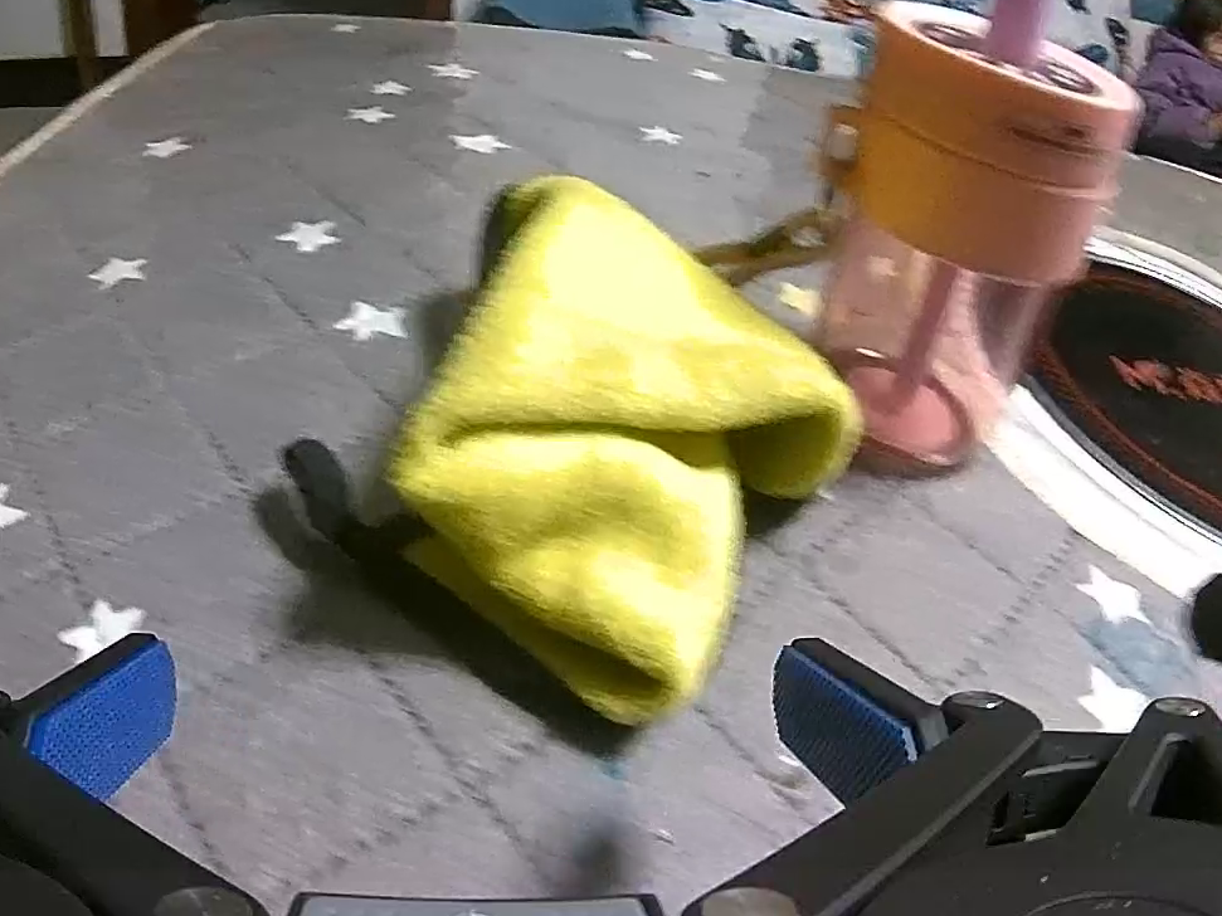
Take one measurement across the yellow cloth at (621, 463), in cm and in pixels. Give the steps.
True size ≈ 8.0 cm
Endpoints: (449, 350), (740, 542)
Size in pixels = √((740 - 449)² + (542 - 350)²) = 349 px
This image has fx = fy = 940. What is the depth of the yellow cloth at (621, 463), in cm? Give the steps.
Distance from the camera = focal length × true size / size in pixels = 940 × 8.0 / 349 = 21.5 cm
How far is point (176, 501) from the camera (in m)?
0.25
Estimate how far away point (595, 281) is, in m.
0.23
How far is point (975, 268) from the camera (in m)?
0.23
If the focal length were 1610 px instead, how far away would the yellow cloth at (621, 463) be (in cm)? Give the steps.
Distance from the camera = focal length × true size / size in pixels = 1610 × 8.0 / 349 = 36.9 cm
